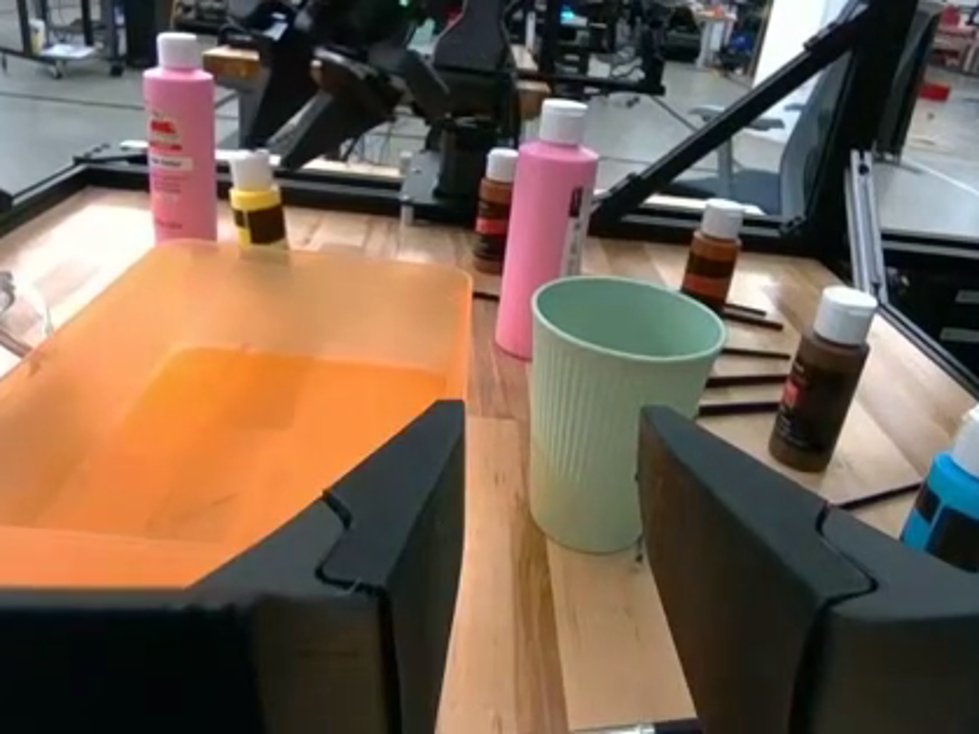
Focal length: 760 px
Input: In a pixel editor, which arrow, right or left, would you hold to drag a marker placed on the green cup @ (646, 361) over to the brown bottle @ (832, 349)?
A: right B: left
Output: A: right
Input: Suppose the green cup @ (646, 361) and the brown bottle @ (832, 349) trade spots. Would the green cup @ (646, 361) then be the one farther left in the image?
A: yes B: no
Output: B: no
